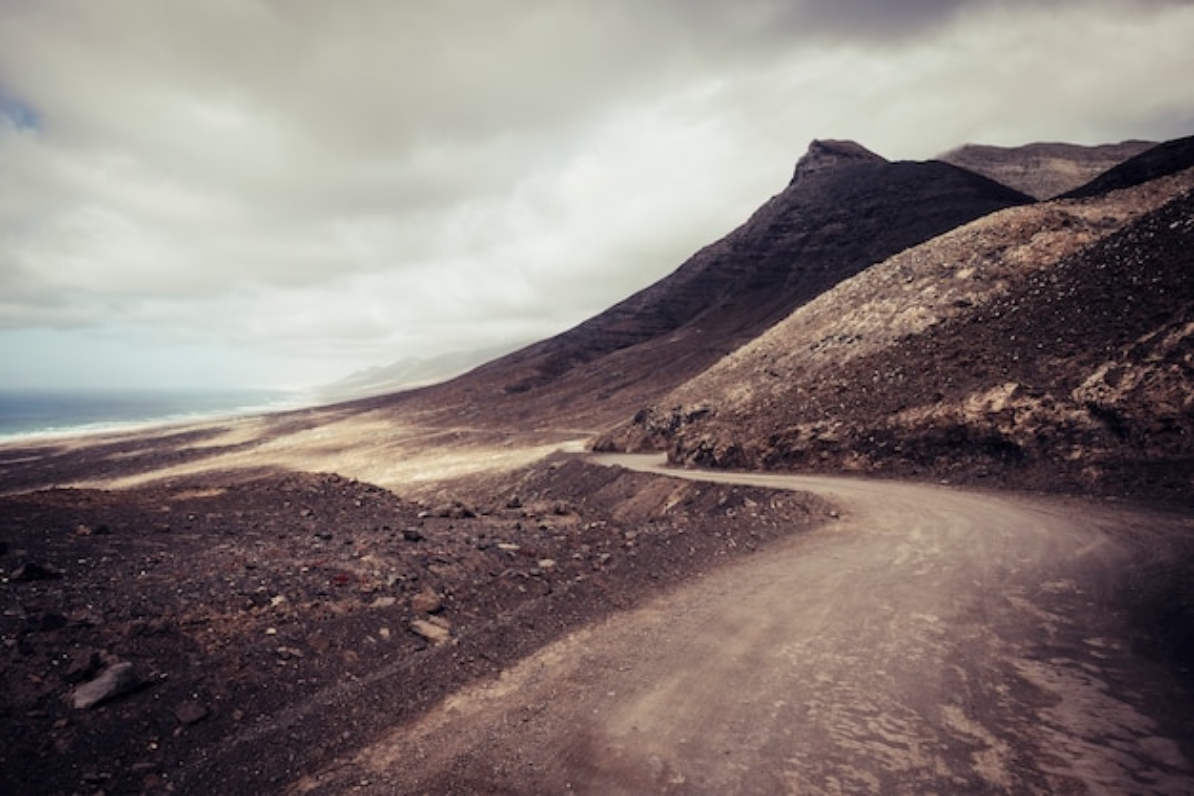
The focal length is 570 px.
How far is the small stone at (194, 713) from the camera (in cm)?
554.3
